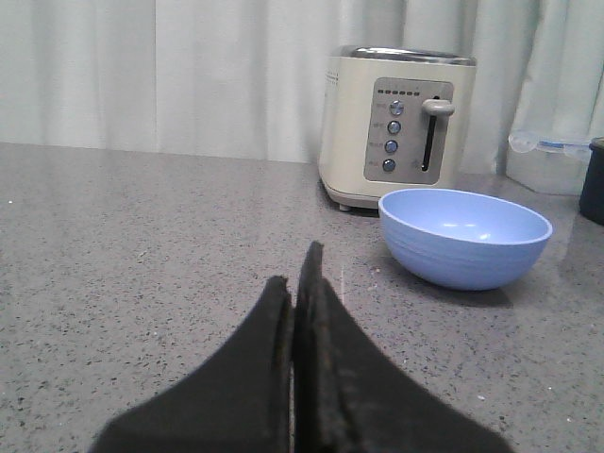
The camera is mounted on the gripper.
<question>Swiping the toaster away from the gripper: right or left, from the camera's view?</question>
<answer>right</answer>
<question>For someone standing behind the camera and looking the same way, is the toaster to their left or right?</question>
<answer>right</answer>
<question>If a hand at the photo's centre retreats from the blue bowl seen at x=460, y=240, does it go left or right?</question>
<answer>left</answer>
